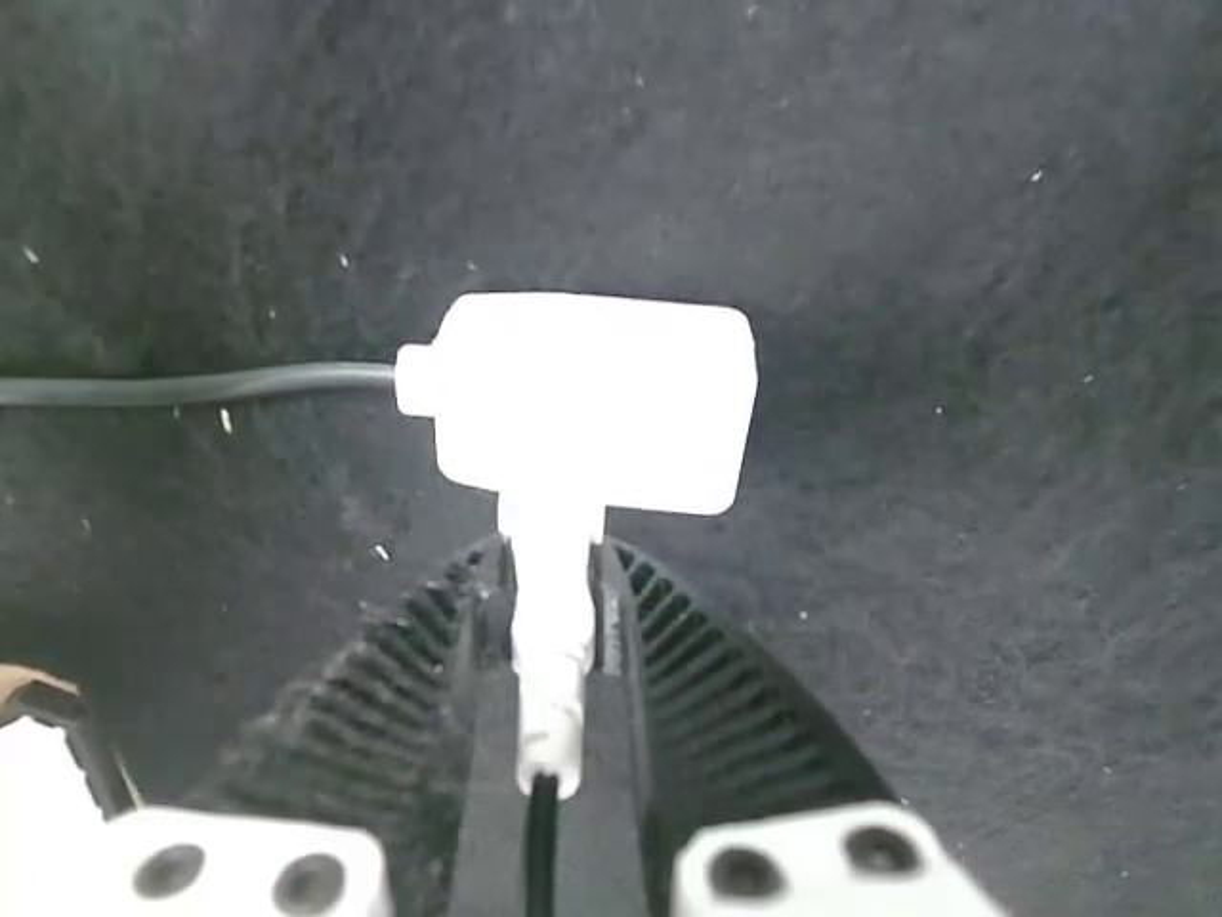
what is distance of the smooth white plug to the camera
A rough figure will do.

Its depth is about 12 centimetres.

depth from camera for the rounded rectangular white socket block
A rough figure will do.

The camera is 12 centimetres from the rounded rectangular white socket block.

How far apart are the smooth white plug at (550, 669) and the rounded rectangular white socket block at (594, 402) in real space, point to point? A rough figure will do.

Best guess: 4 centimetres.

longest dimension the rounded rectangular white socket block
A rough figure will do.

Approximately 5 centimetres.

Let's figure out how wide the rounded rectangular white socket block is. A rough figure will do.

I'd say 3 centimetres.

